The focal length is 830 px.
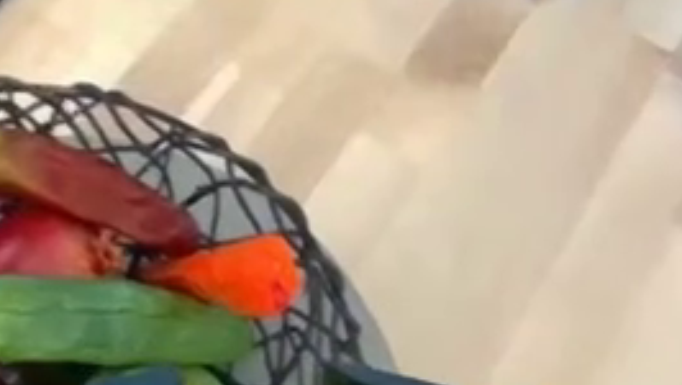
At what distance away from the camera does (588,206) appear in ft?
1.789

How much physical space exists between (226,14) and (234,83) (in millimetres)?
54

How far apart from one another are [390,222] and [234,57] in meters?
0.146

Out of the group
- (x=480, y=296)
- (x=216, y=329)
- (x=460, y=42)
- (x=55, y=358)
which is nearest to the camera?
(x=55, y=358)

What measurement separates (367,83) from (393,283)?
13.7 centimetres

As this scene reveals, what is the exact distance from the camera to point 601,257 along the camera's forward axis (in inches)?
20.90

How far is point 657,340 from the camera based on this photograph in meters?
0.513

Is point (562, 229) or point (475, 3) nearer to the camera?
point (562, 229)

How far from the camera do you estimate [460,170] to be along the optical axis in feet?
1.766

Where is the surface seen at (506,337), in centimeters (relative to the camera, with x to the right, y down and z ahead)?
(9.1, 8.3, 49.4)

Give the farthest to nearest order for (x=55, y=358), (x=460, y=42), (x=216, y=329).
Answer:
(x=460, y=42) → (x=216, y=329) → (x=55, y=358)

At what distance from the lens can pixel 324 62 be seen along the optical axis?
1.818ft

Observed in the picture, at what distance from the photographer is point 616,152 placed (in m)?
0.569

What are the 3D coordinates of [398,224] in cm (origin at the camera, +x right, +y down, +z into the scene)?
(3.2, 2.0, 51.3)

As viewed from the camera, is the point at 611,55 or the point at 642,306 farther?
the point at 611,55

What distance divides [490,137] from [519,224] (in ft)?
0.199

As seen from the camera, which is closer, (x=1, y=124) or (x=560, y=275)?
(x=1, y=124)

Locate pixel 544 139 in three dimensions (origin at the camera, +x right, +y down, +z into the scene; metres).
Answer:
(0.124, -0.031, 0.562)

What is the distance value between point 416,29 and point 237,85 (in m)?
0.129

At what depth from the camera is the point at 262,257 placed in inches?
13.84

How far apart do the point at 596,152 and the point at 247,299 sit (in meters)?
0.294

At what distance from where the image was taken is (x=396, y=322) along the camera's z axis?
484mm

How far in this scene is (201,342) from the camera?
0.359 m
